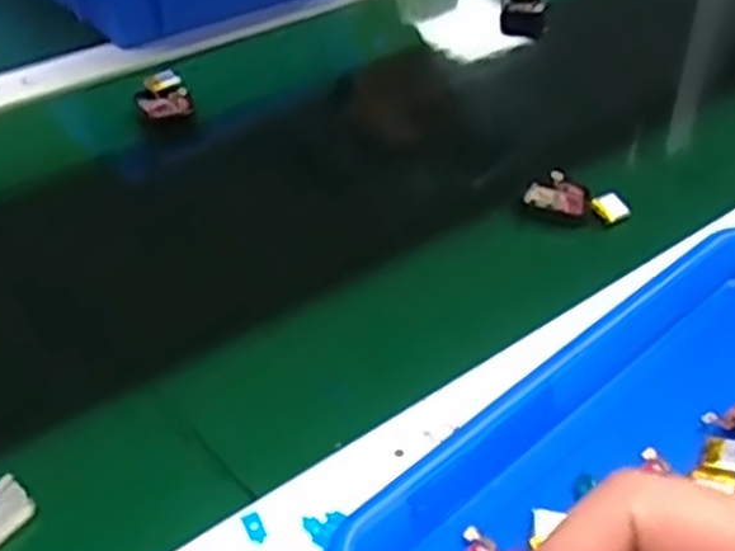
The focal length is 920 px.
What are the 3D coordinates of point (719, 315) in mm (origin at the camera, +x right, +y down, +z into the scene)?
(194, 22, 500)

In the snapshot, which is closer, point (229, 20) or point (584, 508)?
point (584, 508)

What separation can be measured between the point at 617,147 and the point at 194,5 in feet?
2.799

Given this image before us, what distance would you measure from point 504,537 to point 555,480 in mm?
38

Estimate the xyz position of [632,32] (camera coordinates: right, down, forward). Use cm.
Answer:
(37.4, -34.2, 129.9)

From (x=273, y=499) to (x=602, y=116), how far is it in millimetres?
1114

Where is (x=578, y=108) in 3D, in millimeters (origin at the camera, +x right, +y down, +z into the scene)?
(322, -254, 1404)

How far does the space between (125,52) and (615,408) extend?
0.478m

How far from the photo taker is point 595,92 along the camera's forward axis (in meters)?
1.381

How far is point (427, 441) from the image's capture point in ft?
1.403

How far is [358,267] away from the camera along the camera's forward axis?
4.306ft

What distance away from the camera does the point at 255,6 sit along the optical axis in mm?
761

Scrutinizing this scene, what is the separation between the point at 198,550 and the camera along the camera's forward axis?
1.259ft

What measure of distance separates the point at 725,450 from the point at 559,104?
3.485ft

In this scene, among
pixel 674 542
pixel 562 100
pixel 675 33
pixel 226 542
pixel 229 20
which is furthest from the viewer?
pixel 562 100

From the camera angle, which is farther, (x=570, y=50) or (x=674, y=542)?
(x=570, y=50)

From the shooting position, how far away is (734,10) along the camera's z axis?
1.256 m

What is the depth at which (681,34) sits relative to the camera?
1.272 meters

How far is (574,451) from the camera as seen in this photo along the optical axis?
41.5 cm

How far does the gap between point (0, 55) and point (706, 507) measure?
67.5cm

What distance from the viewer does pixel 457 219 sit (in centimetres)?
132.8

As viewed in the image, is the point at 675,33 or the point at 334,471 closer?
the point at 334,471

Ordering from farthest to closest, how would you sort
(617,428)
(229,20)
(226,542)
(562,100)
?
(562,100) > (229,20) > (617,428) > (226,542)
